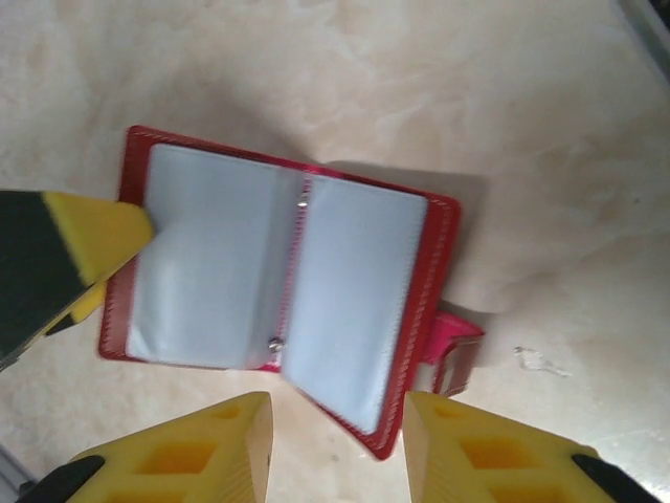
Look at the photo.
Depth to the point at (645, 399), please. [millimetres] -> 121 mm.
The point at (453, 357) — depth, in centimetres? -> 13.5 cm.
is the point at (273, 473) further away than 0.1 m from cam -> Yes.
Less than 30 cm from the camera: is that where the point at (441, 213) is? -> Yes.
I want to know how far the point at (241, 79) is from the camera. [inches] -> 8.7 in.
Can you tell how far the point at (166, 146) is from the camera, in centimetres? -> 16.7 cm.
